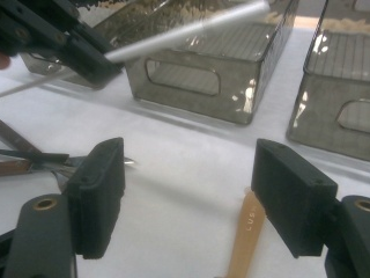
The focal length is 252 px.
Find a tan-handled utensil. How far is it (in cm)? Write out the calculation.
Location: (247, 231)
Endpoints: (236, 233), (258, 238)
Size in the image = √((258 - 236)² + (238 - 233)²) = 23 px
Physical size ≈ 1.5 cm
Depth = focal length · physical size / size in the image = 252 · 1.5 / 23 = 16.4 cm
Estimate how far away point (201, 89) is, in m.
0.256
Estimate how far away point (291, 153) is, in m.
0.086
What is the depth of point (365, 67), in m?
0.310
